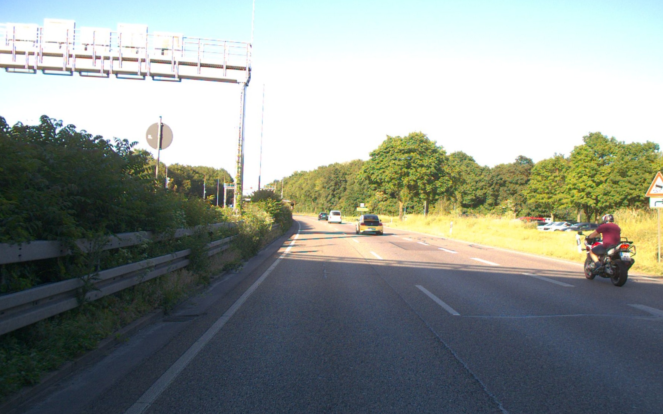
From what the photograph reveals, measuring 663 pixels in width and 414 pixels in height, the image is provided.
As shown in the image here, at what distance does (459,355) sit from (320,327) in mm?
2234

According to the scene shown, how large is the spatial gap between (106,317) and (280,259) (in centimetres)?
1234

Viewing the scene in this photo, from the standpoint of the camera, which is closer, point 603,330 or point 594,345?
point 594,345

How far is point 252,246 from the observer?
19946 mm

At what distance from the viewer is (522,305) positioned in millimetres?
10305

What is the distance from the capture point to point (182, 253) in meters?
11.7

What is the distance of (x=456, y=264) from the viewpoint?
19.2 metres

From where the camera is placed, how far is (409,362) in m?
6.26

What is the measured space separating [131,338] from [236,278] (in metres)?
6.52

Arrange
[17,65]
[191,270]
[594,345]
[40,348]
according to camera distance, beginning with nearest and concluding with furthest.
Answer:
[40,348] < [594,345] < [191,270] < [17,65]

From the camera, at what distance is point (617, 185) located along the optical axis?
2838 inches

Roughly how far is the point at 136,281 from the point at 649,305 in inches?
340

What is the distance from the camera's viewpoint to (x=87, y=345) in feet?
20.6

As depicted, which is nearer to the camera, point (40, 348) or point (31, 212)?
point (40, 348)

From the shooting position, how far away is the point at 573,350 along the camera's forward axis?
6850 millimetres

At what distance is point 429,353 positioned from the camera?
6.70m

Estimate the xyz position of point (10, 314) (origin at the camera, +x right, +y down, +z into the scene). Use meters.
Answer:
(-2.73, 0.87, 5.25)

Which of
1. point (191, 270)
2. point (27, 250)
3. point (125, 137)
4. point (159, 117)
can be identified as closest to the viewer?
point (27, 250)

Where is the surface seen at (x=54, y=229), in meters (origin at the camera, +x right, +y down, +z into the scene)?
(-2.99, 0.23, 6.66)

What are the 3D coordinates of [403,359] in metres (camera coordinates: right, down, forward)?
(0.76, 1.52, 6.37)

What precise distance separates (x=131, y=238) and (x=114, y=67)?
75.4 ft

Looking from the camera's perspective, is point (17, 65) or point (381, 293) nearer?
point (381, 293)

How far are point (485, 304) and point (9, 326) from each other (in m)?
7.50
